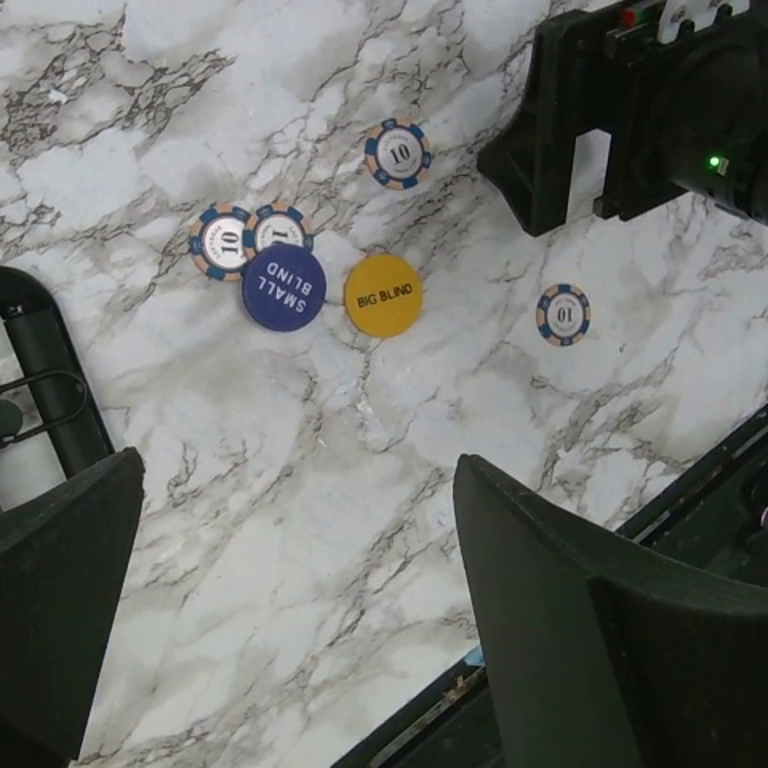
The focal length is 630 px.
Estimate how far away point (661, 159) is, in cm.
28.0
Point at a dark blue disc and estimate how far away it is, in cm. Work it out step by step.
Location: (282, 280)
Opposite edges: (284, 244), (284, 332)
Span in the image = 332 − 244 = 88 px
Actual span ≈ 4.7 cm
Depth = focal length × actual span ÷ span in the image = 630 × 4.7 ÷ 88 = 33.6 cm
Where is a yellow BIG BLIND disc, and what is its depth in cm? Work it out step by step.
Location: (386, 287)
Opposite edges: (384, 253), (384, 336)
Span in the image = 336 − 253 = 83 px
Actual span ≈ 4.8 cm
Depth = focal length × actual span ÷ span in the image = 630 × 4.8 ÷ 83 = 36.4 cm
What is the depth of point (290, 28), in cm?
33.8
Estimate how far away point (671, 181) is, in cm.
29.9
